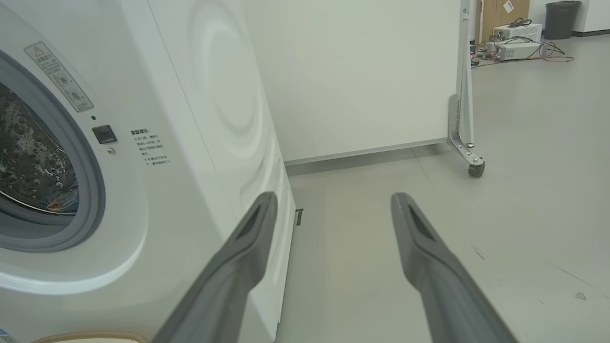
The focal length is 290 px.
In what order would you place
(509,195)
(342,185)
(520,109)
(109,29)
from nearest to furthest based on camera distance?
1. (109,29)
2. (509,195)
3. (342,185)
4. (520,109)

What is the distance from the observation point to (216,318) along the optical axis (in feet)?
0.21

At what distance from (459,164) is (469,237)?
42.8cm

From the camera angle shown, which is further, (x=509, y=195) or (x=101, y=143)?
(x=509, y=195)

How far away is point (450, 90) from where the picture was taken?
1043 mm

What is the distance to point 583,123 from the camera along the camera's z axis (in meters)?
1.16

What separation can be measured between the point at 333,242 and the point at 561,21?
3883 mm

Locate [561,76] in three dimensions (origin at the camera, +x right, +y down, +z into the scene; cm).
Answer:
(163.2, -61.0, 178.4)

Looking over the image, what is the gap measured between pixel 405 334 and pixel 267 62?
2.998 feet

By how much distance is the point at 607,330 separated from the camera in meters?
0.45

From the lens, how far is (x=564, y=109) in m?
1.33

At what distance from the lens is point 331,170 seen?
1.27 m

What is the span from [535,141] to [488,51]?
86.92 inches

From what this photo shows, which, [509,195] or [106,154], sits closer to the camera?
[106,154]

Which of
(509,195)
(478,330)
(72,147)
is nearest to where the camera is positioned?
(478,330)

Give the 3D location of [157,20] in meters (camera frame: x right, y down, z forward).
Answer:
(-0.168, -0.171, 0.353)

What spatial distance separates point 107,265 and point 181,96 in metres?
0.32

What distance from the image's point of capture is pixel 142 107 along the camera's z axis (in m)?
0.34

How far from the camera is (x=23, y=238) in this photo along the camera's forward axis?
1.566ft

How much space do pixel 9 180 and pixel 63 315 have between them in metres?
0.26

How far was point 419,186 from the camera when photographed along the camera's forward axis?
100.2 cm

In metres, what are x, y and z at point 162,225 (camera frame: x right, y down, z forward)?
(-0.203, 0.077, 0.416)

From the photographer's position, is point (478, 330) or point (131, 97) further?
point (131, 97)
